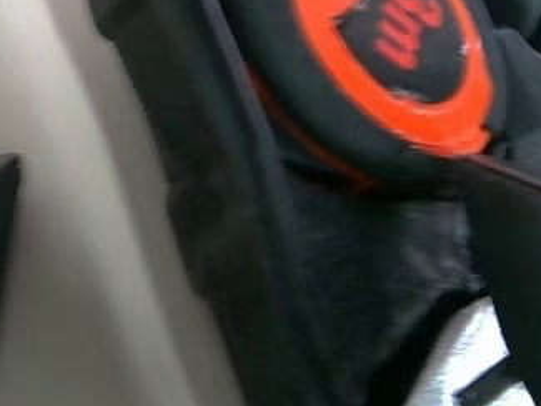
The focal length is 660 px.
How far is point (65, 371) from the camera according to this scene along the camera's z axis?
93mm

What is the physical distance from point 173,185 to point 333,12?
38 mm

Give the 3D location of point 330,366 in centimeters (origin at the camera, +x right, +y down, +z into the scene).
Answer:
(0.8, 2.1, 8.9)

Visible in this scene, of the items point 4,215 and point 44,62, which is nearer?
point 4,215

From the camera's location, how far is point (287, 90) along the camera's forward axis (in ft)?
0.32

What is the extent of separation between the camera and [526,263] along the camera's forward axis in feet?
0.29

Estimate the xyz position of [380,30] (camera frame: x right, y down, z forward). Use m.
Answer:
(0.018, -0.029, 0.111)

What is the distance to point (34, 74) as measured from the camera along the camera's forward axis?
0.355 ft

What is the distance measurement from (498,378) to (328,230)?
32mm

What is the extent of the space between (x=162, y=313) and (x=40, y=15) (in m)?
0.06

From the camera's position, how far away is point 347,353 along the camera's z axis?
0.10 meters

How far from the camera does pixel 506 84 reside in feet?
0.42

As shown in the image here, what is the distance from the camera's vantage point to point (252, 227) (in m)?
0.09

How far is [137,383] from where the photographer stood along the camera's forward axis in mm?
99

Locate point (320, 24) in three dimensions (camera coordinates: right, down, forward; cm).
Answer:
(0.8, -2.8, 10.3)

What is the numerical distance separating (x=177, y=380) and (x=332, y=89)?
0.05 meters

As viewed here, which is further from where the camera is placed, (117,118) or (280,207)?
(117,118)

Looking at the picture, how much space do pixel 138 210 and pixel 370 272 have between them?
0.04 m

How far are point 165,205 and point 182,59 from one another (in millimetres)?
29

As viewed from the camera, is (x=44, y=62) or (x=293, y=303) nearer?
(x=293, y=303)

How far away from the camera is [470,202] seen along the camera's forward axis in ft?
0.34
